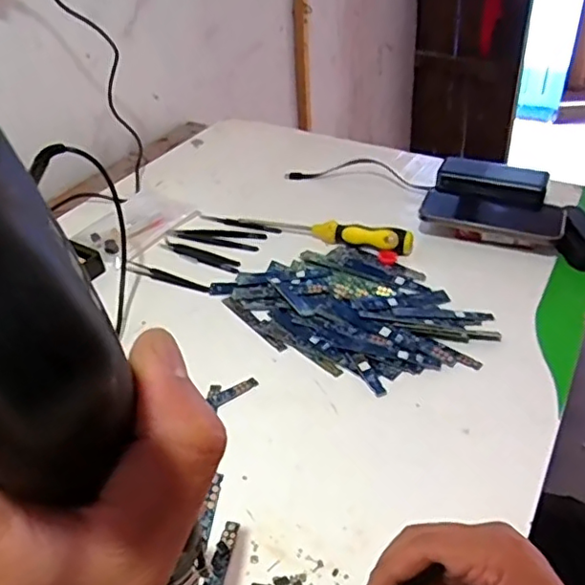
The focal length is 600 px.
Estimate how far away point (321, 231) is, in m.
0.705
